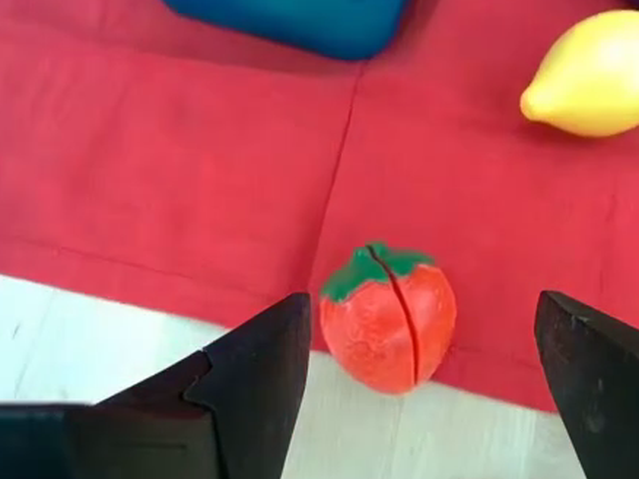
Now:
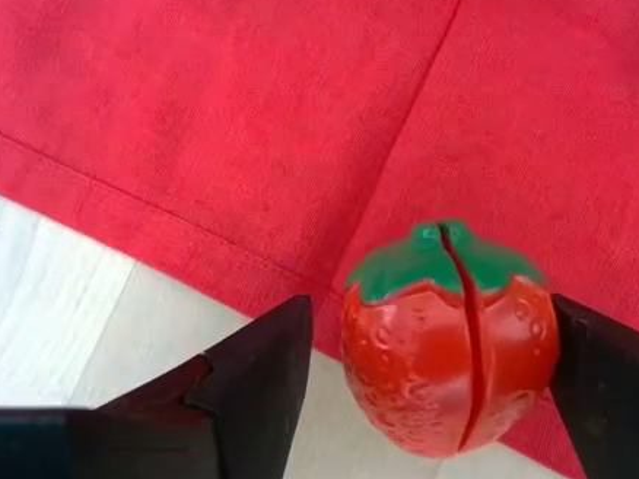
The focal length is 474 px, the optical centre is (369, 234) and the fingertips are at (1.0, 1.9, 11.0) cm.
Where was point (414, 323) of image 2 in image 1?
[368, 306]
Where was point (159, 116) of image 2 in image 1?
[168, 214]
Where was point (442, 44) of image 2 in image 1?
[346, 134]
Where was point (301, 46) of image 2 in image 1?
[255, 150]
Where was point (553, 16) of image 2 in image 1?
[413, 104]
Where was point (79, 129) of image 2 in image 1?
[114, 233]
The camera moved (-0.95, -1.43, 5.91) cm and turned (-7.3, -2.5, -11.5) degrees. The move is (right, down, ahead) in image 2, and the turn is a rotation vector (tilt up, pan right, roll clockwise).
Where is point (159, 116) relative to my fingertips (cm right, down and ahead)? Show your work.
Match in image 1: (168, 214)
Lens distortion: small
Corrected for the turn = (168, 214) rotated by (7.3, 2.5, 11.5) degrees = (202, 116)
Shift in x = 202 - 159 = 43 px
Pixels from centre = 202 - 369 = -167 px
Depth = (focal length · move right - pixels from centre · move ahead) / shift = (474 · (-0.95) - (-167) · 5.91) / 43 = (-450.3 - (-986.97)) / 43 = 536.67 / 43 = 12.5 cm
Right of the camera = (x - centre x) · depth / focal length = (159 - 369) · 12.5 / 474 = -5.5 cm
Down from the camera = (y - centre y) · depth / focal length = (116 - 234) · 12.5 / 474 = -3.1 cm
Offset = (right, down, depth) - fingertips = (-5.5, -3.1, 12.5) - (1.0, 1.9, 11.0) = (-6.5, -5.0, 1.5) cm
Would closing now pinch that exact spot? no
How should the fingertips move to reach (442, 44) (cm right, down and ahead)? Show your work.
Match in image 1: (346, 134)
Lens distortion: small
Corrected for the turn = (346, 134) rotated by (7.3, 2.5, 11.5) degrees = (393, 69)
Shift in x = 393 - 442 = -49 px
Pixels from centre = 393 - 369 = 24 px
Depth = (focal length · move right - pixels from centre · move ahead) / shift = (474 · (-0.95) - 24 · 5.91) / (-49) = (-450.3 - 141.84) / (-49) = -592.14 / (-49) = 12.1 cm
Right of the camera = (x - centre x) · depth / focal length = (442 - 369) · 12.1 / 474 = 1.9 cm
Down from the camera = (y - centre y) · depth / focal length = (44 - 234) · 12.1 / 474 = -4.9 cm
Offset = (right, down, depth) - fingertips = (1.9, -4.9, 12.1) - (1.0, 1.9, 11.0) = (0.9, -6.8, 1.1) cm
Would closing now pinch that exact spot? no
